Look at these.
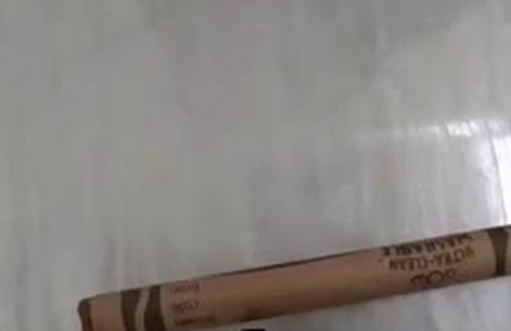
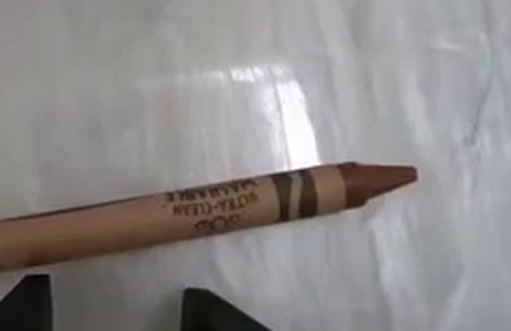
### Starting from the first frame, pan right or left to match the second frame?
Right

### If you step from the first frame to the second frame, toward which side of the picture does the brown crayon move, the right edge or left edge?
Left edge

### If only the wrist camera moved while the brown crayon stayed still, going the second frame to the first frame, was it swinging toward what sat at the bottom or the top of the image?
The top

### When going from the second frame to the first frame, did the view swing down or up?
Up

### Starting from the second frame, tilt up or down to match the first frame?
Up

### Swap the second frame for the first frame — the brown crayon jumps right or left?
Right

